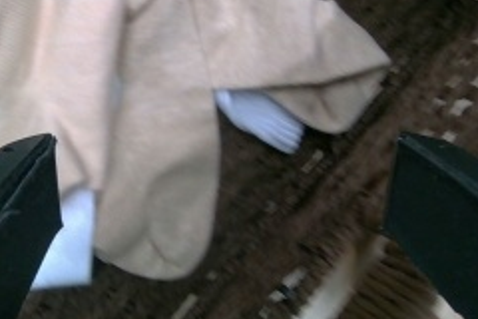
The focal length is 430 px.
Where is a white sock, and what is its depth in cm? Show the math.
Location: (249, 108)
Edges: (216, 90), (299, 137)
Span in pixels = √((299 - 216)² + (137 - 90)²) = 95 px
Physical span ≈ 4.7 cm
Distance = focal length × physical span / span in pixels = 430 × 4.7 / 95 = 21.3 cm
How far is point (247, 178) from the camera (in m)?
0.215
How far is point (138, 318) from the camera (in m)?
0.201
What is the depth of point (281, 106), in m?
0.209
